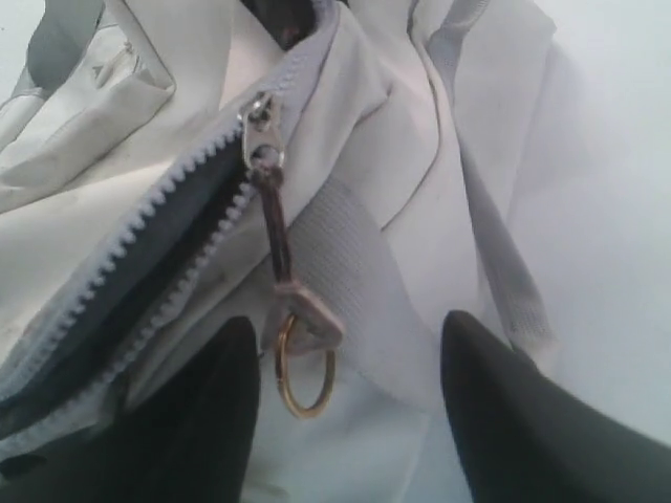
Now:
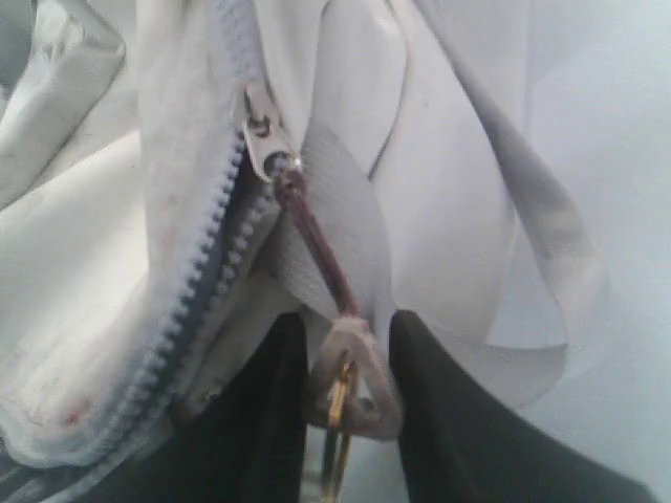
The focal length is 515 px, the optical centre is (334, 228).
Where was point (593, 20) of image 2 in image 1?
[588, 204]
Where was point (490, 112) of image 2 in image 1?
[492, 255]
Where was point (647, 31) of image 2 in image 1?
[629, 226]
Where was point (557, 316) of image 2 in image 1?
hidden
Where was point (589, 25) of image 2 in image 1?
[584, 207]
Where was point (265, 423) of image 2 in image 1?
on the gripper
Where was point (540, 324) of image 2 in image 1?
hidden
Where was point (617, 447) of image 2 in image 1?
out of view
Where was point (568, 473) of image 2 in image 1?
on the gripper
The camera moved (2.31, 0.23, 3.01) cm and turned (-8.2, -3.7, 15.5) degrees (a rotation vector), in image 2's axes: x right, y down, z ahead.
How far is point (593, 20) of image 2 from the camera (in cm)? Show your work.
Match in image 1: (588, 204)
Lens distortion: small
Corrected for the turn = (588, 204) rotated by (8.2, 3.7, -15.5) degrees = (611, 51)
Disparity in y = 51 - 20 = 31 px
Pixels from centre = 51 - 228 = -177 px
Depth = (focal length × move down - pixels from centre × move ahead) / disparity = (515 × 0.23 - (-177) × 3.01) / 31 = (118.45 - (-532.77)) / 31 = 651.22 / 31 = 21.0 cm
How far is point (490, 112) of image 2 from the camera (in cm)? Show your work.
Match in image 1: (492, 255)
Lens distortion: small
Corrected for the turn = (492, 255) rotated by (8.2, 3.7, -15.5) degrees = (522, 133)
Disparity in x = 522 - 490 = 32 px
Pixels from centre = 522 - 334 = 188 px
Depth = (focal length × move right - pixels from centre × move ahead) / disparity = (515 × 2.31 - 188 × 3.01) / 32 = (1189.65 - 565.88) / 32 = 623.77 / 32 = 19.5 cm
